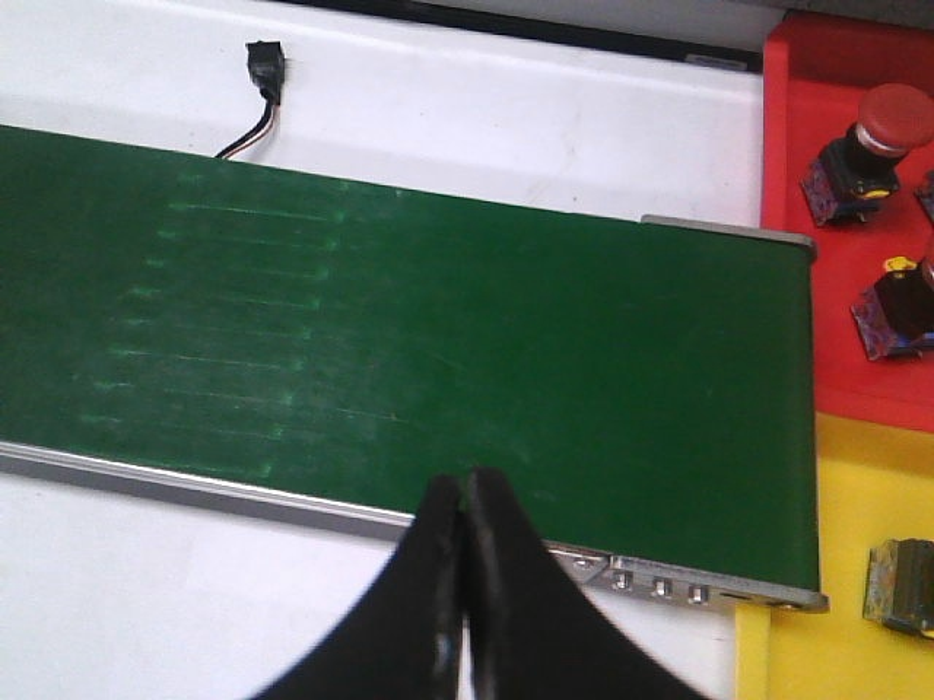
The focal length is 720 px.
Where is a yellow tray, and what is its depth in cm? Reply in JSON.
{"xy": [847, 553], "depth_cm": 33.2}
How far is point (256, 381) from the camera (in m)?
0.294
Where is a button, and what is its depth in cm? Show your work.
Position in the image: (902, 586)
Edges: (898, 540), (898, 630)
Apparent size = 630 - 540 = 90 px
Physical size ≈ 3.7 cm
Distance = focal length * physical size / apparent size = 720 * 3.7 / 90 = 29.6 cm
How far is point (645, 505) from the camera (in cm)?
27.4
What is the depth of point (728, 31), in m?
0.445
